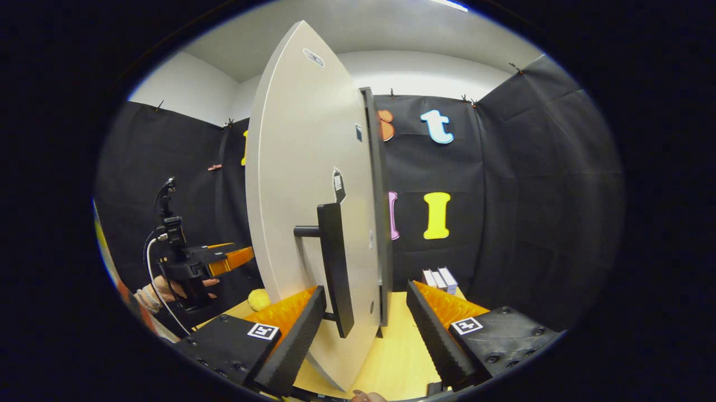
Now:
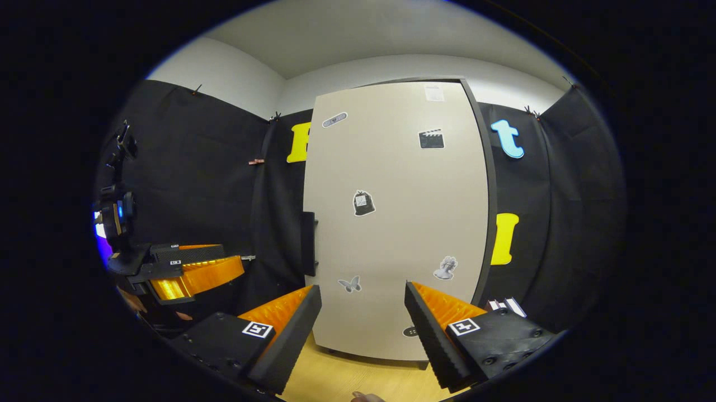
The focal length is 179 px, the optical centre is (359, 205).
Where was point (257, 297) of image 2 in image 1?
[233, 290]
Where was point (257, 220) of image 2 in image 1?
[221, 220]
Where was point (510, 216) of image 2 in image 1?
[440, 194]
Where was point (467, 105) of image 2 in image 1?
[361, 114]
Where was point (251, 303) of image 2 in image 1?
[230, 297]
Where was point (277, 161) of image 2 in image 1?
[233, 164]
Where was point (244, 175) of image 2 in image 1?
[206, 180]
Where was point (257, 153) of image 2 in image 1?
[215, 159]
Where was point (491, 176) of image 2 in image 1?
[374, 168]
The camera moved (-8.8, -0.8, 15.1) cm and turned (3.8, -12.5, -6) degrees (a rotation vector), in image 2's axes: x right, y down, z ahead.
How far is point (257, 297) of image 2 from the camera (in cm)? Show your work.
Same point in image 1: (233, 290)
Lens distortion: too large to triangulate
Estimated depth ≈ 84.5 cm
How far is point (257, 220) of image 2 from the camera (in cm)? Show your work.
Same point in image 1: (221, 220)
Lens distortion: too large to triangulate
Estimated depth ≈ 89.1 cm
